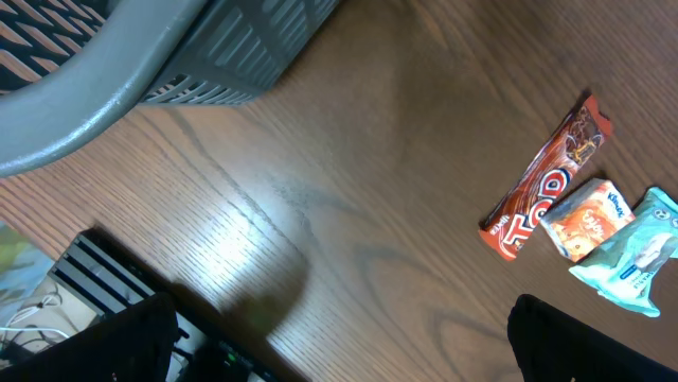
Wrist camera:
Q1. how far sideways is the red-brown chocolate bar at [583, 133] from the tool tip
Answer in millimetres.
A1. Around 238mm to the right.

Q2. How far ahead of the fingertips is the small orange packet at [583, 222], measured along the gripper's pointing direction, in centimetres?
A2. 21.7cm from the fingertips.

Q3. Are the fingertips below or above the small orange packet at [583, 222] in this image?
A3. The fingertips appear below the small orange packet at [583, 222] in the image.

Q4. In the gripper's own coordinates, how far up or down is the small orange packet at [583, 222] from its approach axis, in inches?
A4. Shift 4.0in down.

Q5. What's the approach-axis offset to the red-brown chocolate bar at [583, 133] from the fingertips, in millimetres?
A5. 257mm forward.

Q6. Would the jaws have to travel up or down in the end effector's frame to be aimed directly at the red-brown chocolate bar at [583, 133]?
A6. Go down.

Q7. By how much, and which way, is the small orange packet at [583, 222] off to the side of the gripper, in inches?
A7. Estimate: 9.3in to the right.

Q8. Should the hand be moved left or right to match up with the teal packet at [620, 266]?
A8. Right, judging by the image.

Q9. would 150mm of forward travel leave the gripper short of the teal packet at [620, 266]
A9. Yes

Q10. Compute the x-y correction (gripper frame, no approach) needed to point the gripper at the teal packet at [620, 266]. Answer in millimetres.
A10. Go 275mm to the right and 142mm down.

